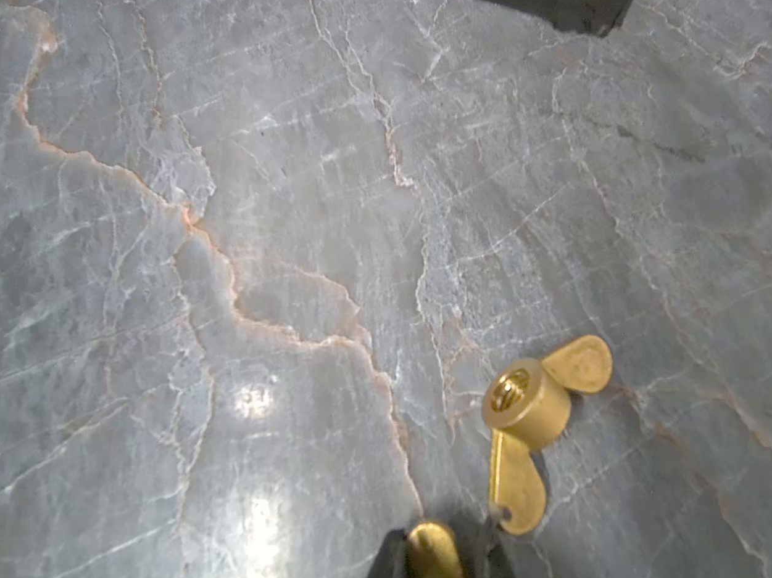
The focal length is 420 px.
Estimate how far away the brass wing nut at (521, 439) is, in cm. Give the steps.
True span ≈ 4.1 cm
Opposite edges: (490, 503), (569, 343)
Span in pixels = sqrt((569 - 490)^2 + (503 - 343)^2) = 178 px
Distance from the camera = focal length * true span / span in pixels = 420 * 4.1 / 178 = 9.7 cm
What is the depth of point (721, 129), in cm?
13.3
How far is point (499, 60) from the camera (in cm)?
14.4
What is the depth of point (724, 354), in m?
0.111
